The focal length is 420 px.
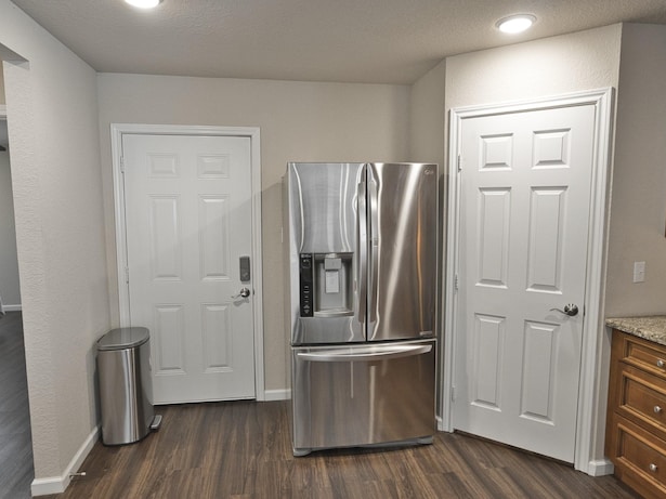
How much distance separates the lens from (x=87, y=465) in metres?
2.43

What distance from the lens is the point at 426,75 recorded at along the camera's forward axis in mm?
2985

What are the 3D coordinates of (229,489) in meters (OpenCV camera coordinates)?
(-0.55, 1.28, 2.24)

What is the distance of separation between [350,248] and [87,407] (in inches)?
73.5

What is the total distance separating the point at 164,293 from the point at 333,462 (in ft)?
5.47

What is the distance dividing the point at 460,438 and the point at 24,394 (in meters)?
3.33

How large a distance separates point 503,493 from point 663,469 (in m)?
0.74

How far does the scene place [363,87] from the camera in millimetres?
3200

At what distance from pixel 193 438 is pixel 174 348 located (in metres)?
0.70

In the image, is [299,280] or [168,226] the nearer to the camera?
[299,280]

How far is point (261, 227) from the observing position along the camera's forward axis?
316cm

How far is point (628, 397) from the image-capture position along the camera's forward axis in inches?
88.4

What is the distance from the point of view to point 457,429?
2.79 m

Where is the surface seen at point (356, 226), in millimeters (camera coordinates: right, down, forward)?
(138, -132, 2457)

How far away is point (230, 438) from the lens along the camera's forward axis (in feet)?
8.97

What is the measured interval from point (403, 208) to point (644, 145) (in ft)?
4.27

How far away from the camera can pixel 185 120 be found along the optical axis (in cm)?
300

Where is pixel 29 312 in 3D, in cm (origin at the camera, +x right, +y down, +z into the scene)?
(-152, 31, 209)

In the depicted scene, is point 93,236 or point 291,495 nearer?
point 291,495

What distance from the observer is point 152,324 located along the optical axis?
10.2 feet
